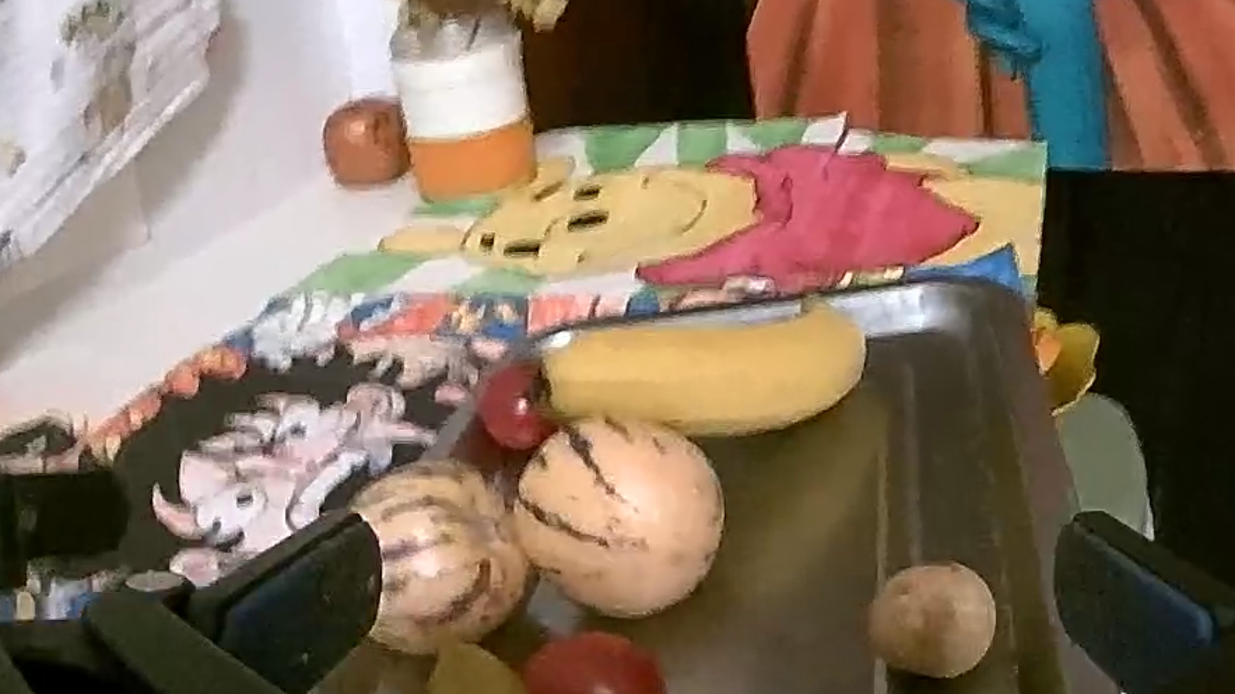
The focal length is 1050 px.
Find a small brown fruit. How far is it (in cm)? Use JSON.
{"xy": [933, 617], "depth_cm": 22.1}
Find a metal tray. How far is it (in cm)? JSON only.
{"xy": [965, 412], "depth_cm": 33.0}
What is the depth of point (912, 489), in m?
0.299
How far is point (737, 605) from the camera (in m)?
0.266
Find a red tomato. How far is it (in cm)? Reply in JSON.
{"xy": [597, 691], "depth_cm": 21.9}
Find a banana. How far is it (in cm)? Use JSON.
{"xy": [707, 377], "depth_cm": 30.1}
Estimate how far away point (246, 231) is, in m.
0.633
